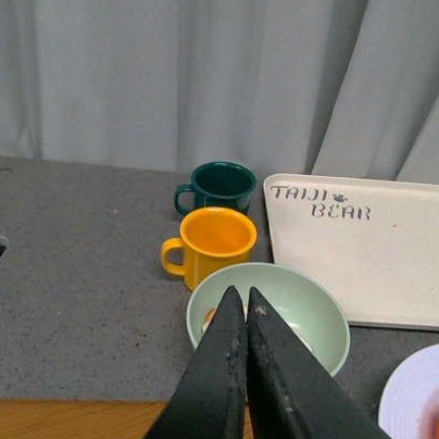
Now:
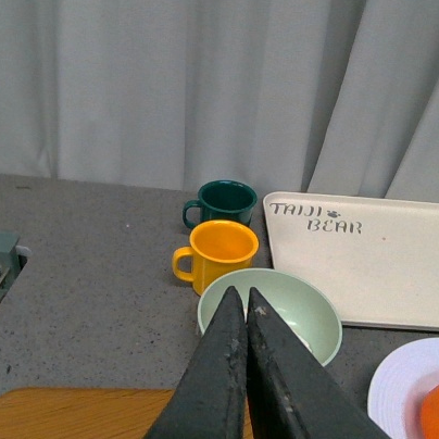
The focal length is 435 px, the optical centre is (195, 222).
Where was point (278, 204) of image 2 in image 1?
[280, 187]
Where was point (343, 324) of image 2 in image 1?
[350, 324]
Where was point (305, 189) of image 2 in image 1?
[310, 170]
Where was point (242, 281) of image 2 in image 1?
[239, 277]
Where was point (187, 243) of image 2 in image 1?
[178, 234]
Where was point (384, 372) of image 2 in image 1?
[397, 382]
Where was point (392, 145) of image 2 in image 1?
[406, 122]
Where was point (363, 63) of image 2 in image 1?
[377, 30]
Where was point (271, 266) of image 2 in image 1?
[270, 258]
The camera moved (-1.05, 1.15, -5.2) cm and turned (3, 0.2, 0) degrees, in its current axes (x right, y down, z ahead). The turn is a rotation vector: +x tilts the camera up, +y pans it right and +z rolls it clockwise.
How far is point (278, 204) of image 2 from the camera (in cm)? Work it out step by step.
Same point in image 1: (280, 187)
Lens distortion: small
Without the rotation = (280, 187) rotated by (-3, -0.2, 0) degrees = (278, 210)
Shift in y = 210 - 204 = 6 px, too small to triangulate
Depth by eye ~ 68.1 cm
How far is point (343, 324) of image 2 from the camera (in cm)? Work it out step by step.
Same point in image 1: (350, 324)
Lens distortion: small
Without the rotation = (350, 324) rotated by (-3, -0.2, 0) degrees = (350, 348)
Shift in y = 348 - 324 = 24 px
Pixels from centre = 348 - 222 = 126 px
Depth = (focal length * move down - pixels from centre * move ahead) / shift = (435 * 1.15 - 126 * (-5.2)) / 24 = (500.25 - (-655.2)) / 24 = 1155.45 / 24 = 48.1 cm
